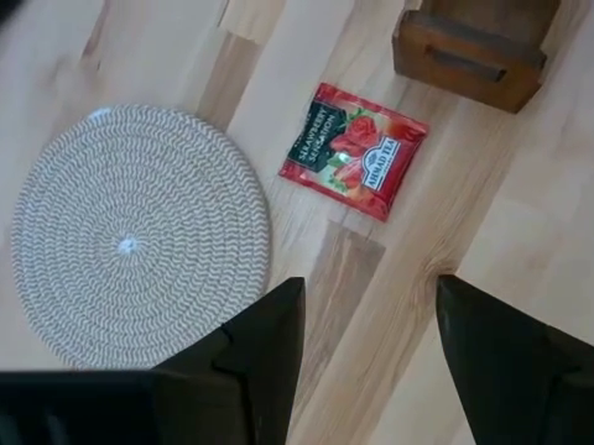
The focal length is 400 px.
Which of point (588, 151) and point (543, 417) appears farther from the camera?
point (588, 151)

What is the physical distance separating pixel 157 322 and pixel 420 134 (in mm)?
211

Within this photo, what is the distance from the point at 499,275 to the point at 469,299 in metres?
0.164

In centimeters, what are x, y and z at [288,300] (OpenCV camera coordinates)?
(-0.2, 1.7, 8.8)

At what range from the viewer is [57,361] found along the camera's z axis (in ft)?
1.011

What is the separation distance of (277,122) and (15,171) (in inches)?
8.23

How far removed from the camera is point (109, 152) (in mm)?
292

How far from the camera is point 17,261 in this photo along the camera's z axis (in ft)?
1.021

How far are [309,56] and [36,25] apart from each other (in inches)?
8.48

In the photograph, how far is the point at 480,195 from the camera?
9.07 inches

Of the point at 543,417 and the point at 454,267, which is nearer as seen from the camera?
the point at 543,417

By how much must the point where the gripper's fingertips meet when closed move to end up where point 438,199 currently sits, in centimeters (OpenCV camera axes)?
(6.5, -3.4, 13.0)

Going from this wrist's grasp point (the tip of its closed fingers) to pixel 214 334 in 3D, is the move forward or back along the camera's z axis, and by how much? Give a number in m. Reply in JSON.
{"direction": "back", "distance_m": 0.033}

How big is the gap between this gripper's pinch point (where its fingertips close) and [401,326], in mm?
148

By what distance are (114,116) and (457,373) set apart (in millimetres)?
282

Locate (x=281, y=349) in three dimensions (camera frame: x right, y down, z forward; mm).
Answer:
(-3, 25, 79)

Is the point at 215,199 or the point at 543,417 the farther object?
the point at 215,199

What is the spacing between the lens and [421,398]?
237mm

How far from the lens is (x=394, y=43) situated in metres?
0.205

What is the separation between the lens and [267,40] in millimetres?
270

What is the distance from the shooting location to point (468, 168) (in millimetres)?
233

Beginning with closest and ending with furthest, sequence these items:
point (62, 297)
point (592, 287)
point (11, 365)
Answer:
point (592, 287) → point (62, 297) → point (11, 365)

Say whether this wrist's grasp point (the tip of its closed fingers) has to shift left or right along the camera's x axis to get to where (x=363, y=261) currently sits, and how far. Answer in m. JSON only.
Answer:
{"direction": "right", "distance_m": 0.021}

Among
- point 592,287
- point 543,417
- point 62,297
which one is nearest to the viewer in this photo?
point 543,417

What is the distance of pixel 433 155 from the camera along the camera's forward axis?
23.9cm

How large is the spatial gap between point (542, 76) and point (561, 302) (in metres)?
0.133

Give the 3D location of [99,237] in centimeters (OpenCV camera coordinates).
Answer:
(-13.6, 1.1, 29.2)
